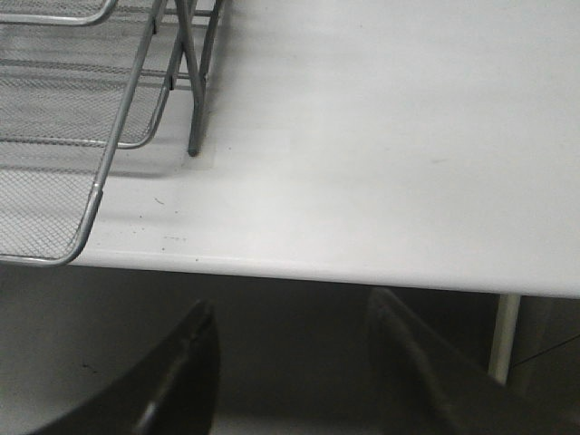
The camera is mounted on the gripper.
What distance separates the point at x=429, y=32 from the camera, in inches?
21.0
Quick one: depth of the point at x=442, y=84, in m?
0.492
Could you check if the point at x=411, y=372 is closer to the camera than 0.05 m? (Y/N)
N
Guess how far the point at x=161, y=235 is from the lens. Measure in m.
0.402
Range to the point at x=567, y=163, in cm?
44.0
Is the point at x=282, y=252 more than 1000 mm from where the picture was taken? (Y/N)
N
